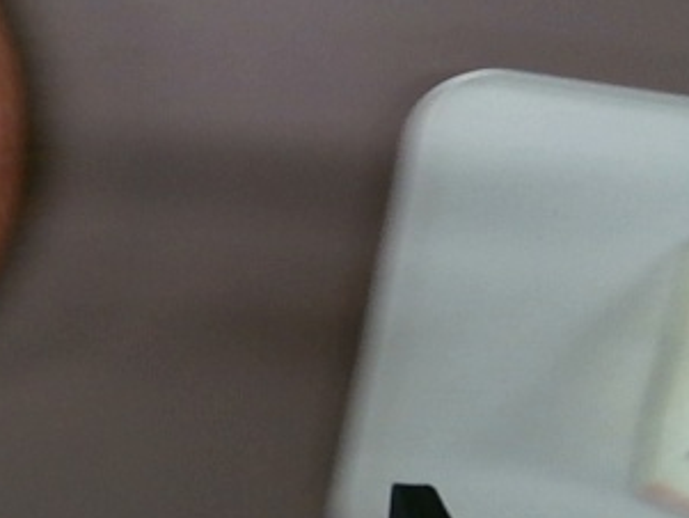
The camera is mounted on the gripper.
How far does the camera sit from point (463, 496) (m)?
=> I'd estimate 0.500 m.
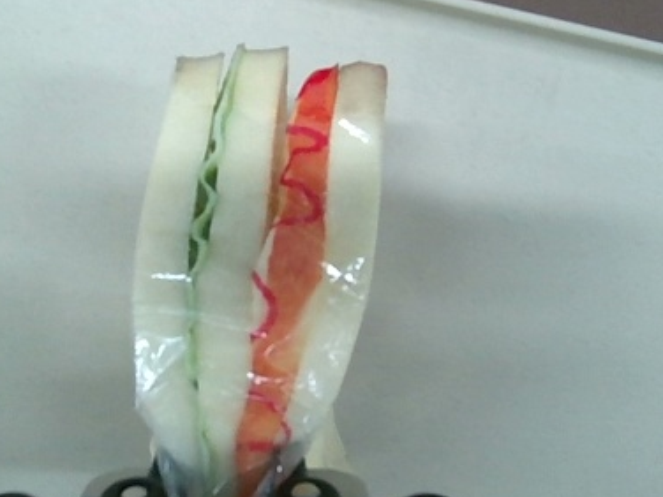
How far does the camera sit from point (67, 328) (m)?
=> I'd estimate 0.240 m.
